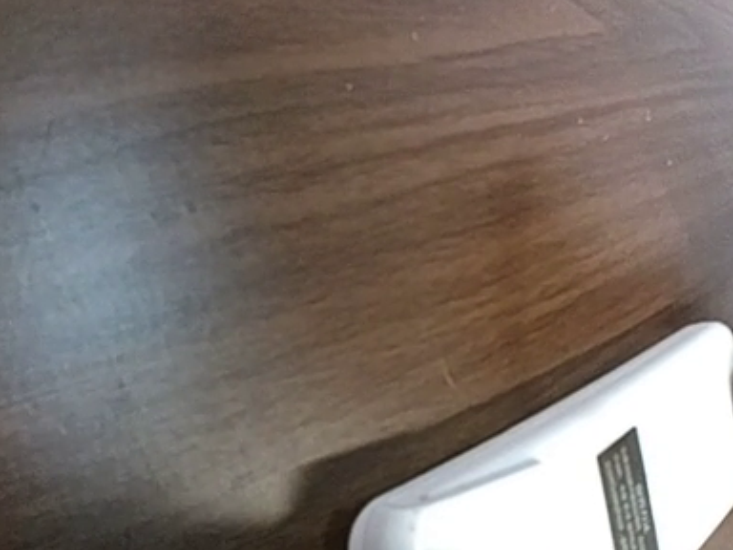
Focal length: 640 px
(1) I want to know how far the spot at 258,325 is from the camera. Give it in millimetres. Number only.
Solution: 97
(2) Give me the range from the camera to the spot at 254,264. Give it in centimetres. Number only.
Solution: 9.8
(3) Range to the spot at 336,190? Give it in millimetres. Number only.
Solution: 108
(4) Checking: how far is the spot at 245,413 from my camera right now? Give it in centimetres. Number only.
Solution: 9.3
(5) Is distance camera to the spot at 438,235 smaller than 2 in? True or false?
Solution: false
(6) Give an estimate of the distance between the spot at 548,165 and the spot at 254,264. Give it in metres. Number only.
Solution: 0.078
